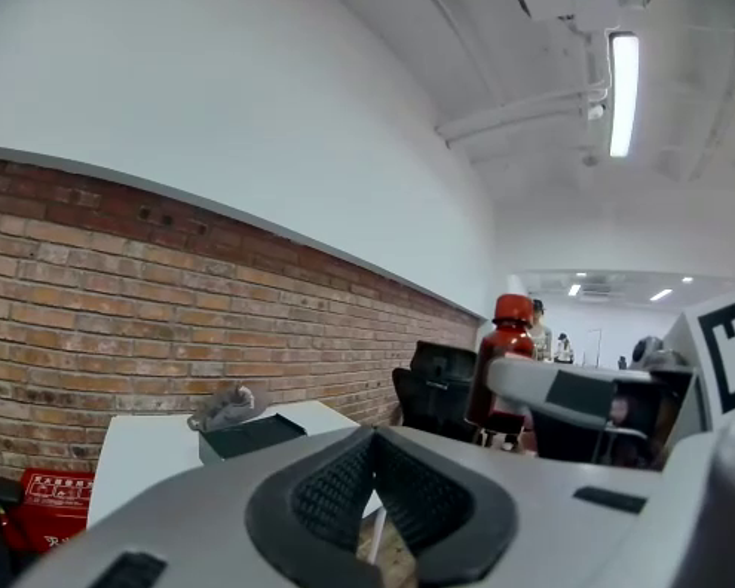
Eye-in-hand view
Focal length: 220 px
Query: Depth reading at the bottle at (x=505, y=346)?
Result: 0.14 meters
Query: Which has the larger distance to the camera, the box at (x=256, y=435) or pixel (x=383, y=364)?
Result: pixel (x=383, y=364)
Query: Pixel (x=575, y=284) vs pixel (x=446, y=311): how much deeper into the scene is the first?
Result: 1.64 meters
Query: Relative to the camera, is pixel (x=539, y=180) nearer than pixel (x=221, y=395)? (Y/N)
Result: N
